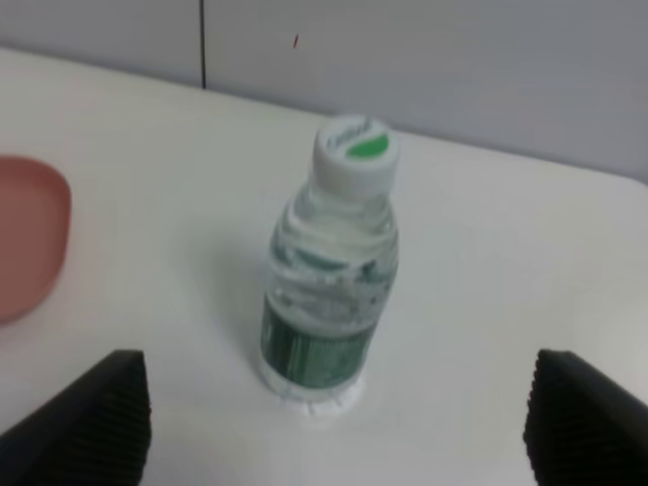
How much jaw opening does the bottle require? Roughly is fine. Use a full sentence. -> The span of the bottle from edge to edge is 2 inches.
